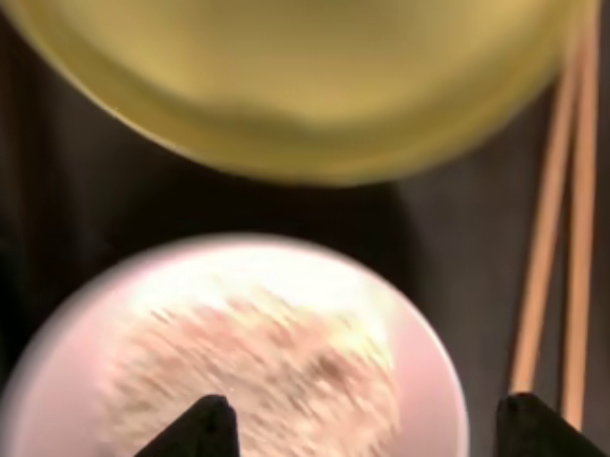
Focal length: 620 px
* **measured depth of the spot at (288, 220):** 0.202 metres
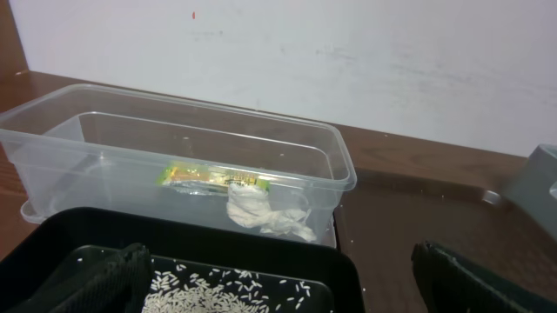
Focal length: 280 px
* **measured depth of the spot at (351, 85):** 0.575 metres
